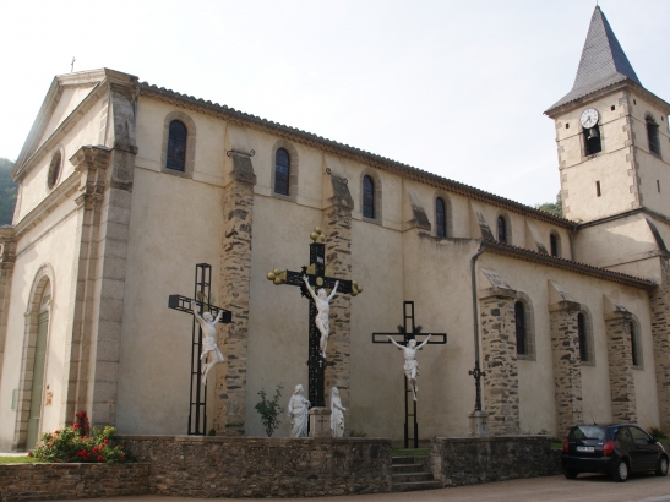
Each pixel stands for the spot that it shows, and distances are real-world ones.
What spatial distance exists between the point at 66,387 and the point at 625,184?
24.0m

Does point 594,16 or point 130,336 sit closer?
point 130,336

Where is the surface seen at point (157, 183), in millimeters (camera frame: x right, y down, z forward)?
(-4522, -1734, 17803)

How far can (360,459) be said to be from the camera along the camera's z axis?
13.1 metres

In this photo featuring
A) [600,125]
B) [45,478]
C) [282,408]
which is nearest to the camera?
[45,478]

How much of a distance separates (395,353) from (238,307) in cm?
611

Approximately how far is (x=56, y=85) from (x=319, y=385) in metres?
13.5

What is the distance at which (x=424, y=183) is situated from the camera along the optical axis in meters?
23.9

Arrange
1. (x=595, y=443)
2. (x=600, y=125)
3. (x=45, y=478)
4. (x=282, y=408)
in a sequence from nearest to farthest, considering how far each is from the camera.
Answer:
1. (x=45, y=478)
2. (x=595, y=443)
3. (x=282, y=408)
4. (x=600, y=125)

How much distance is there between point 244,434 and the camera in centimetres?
1710

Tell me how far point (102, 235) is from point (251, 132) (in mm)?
5458

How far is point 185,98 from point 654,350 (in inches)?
813

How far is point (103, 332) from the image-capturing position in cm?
1569

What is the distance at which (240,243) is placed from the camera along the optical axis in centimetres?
1783

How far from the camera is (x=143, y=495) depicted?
1289 cm

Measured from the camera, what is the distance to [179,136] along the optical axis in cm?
1866

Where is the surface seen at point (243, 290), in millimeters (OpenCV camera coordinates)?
(-2310, 1004, 17498)

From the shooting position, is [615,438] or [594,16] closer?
[615,438]

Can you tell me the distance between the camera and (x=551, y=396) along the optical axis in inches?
864

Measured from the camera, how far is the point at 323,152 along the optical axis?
21.3m

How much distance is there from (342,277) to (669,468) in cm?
1052

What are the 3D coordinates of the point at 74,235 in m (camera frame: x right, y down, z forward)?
(-6.54, -0.38, 17.61)

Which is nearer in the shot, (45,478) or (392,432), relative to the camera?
(45,478)
